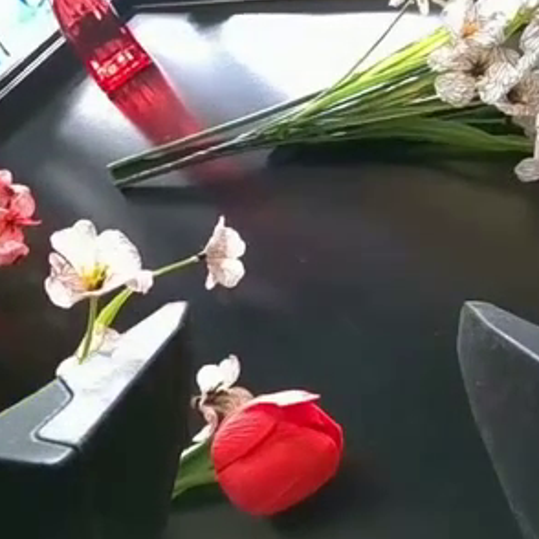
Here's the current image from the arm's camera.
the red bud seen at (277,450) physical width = 1.6 inches
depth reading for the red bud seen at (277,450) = 7.3 inches
